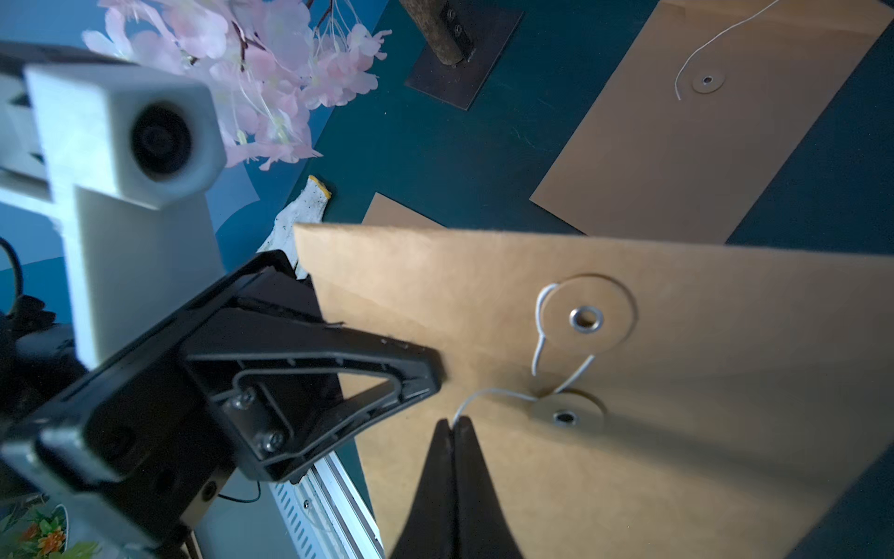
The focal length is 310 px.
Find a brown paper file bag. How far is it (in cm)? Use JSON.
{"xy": [662, 169], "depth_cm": 30.5}
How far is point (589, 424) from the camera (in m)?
0.103
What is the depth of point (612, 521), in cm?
12.5
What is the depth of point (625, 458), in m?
0.112
